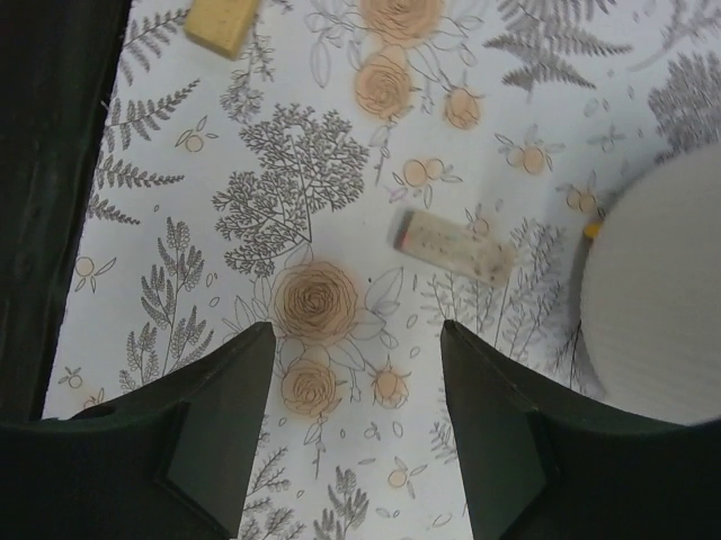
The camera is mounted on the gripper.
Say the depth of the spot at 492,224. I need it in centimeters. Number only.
21.8
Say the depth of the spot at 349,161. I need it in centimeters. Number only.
20.7
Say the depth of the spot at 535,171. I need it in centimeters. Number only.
21.9
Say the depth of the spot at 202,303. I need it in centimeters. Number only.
20.2
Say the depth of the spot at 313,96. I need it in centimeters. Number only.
20.3
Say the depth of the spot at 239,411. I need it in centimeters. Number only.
11.1
